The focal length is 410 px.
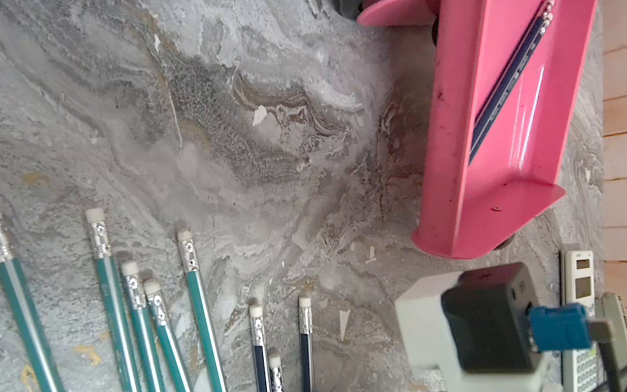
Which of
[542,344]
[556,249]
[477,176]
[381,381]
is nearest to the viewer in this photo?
[542,344]

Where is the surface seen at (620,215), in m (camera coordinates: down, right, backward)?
(0.030, 0.472, -0.656)

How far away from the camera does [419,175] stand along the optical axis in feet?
1.06

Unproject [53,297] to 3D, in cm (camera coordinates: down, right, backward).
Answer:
(3.8, -10.3, -15.3)

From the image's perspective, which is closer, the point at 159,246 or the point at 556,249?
the point at 159,246

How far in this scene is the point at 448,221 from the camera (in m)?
0.24

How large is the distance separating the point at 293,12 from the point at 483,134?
14.8 cm

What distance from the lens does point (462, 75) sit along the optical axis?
0.22 meters

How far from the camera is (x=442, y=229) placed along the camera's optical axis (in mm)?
250

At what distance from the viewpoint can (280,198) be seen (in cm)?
23.2

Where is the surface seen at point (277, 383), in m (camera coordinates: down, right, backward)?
(0.096, -0.020, -0.216)

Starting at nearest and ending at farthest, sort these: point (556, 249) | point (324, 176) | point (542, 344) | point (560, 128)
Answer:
point (542, 344) < point (324, 176) < point (560, 128) < point (556, 249)

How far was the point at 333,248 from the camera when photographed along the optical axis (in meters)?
0.26

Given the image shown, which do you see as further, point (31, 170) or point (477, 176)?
point (477, 176)

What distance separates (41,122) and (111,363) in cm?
9.7

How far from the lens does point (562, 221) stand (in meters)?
0.52

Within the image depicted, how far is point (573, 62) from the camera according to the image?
32.5 cm

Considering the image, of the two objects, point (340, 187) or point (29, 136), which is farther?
point (340, 187)

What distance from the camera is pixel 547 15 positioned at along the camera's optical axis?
0.31 m

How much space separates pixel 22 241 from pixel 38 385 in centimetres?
5.2

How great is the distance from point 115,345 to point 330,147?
0.526 ft

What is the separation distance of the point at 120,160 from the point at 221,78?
67 mm

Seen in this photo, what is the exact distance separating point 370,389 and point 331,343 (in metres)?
0.05
